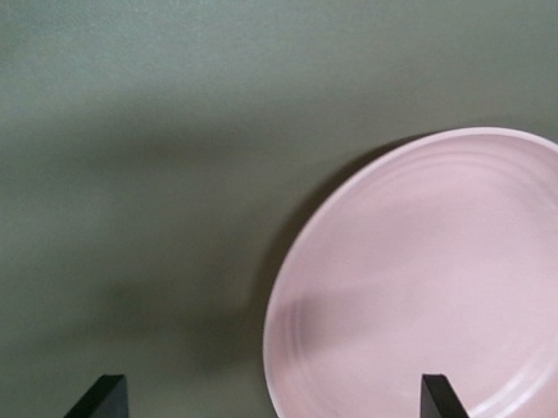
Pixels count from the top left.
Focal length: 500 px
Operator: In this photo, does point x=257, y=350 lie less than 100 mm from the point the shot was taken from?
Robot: No.
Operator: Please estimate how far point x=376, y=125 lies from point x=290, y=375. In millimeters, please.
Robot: Best guess: 128 mm.
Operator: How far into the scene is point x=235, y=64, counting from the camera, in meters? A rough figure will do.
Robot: Close to 0.21 m.
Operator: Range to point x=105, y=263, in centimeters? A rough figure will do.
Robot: The camera is 23 cm from point x=105, y=263.
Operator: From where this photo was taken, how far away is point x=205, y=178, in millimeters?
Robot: 224 mm.
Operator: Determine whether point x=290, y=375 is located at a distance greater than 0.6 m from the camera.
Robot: No.
